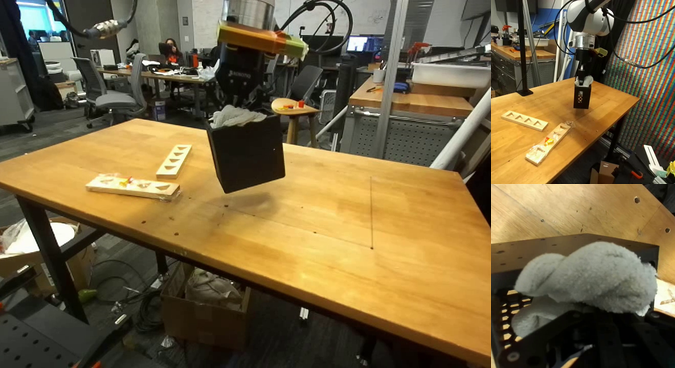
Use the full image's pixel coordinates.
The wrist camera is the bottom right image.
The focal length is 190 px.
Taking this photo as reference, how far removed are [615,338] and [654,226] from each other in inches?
11.76

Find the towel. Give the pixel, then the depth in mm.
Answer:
[593, 277], 117 mm

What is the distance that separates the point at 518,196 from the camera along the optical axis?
27.5 centimetres

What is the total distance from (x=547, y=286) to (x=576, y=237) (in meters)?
0.17

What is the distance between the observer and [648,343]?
9.1 centimetres

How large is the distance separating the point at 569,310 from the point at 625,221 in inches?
9.80

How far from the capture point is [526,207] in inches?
11.11

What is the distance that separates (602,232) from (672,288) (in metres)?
0.17

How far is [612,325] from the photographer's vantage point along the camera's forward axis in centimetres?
10.4

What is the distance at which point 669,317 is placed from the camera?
0.12 metres

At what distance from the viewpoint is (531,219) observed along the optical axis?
28.9 cm

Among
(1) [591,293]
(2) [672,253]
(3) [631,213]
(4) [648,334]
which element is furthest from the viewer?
(2) [672,253]

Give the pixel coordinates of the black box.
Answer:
(526, 251)

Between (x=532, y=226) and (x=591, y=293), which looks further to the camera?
(x=532, y=226)

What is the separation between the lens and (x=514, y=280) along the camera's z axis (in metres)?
0.13

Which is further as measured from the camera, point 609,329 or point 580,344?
point 580,344

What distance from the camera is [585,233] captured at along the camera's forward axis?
0.31 meters

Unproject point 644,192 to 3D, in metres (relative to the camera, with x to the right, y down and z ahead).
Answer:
(0.102, -0.139, 0.323)

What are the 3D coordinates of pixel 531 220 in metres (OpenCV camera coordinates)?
(-0.080, -0.088, 0.289)
